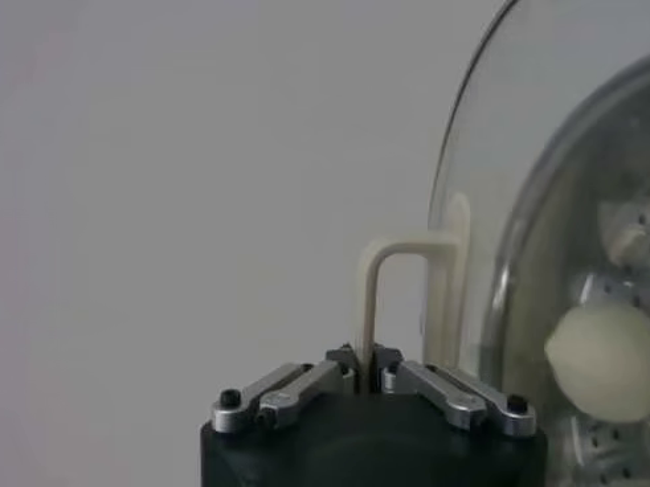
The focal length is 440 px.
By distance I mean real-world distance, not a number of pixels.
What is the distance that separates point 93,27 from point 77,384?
39.1 centimetres

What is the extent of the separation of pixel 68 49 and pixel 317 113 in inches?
10.38

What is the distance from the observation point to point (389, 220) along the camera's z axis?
47.2cm

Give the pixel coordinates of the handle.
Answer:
(367, 291)

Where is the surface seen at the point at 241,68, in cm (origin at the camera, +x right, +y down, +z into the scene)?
(-8.6, -18.1, 45.5)

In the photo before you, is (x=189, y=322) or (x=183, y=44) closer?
(x=183, y=44)

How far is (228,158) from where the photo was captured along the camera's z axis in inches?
18.33

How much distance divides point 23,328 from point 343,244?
0.374 m

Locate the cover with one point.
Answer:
(515, 134)

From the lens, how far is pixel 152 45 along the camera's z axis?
454mm

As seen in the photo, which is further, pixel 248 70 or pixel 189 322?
pixel 189 322

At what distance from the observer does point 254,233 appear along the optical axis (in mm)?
476

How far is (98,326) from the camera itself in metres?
0.500

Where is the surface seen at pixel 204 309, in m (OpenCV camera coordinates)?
(-0.134, 0.073, 0.492)

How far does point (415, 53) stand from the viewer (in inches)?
17.80

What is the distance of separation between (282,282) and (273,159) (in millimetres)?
133

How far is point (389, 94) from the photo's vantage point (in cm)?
45.7

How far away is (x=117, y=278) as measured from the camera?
0.489 metres
